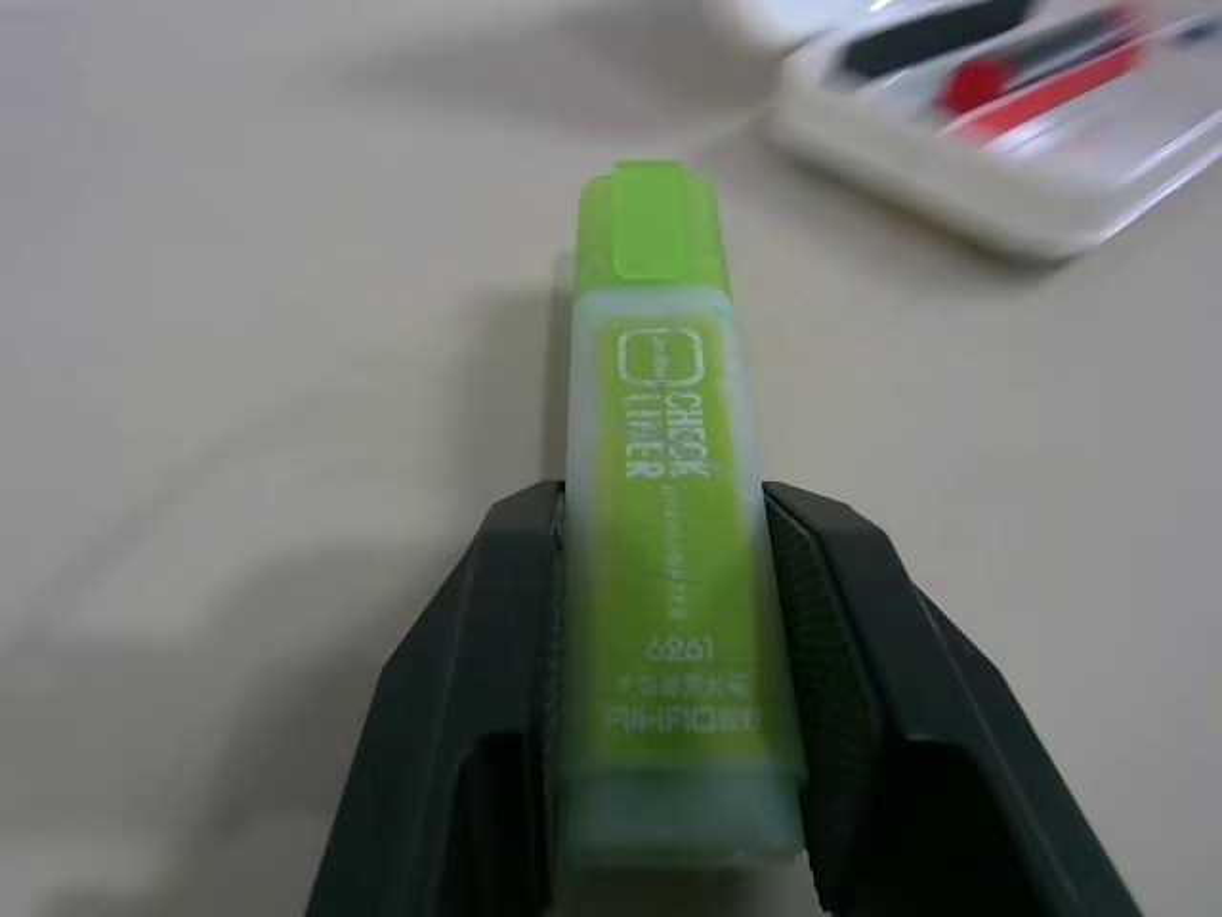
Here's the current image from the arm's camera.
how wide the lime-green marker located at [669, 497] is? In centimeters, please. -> 2.4 cm.
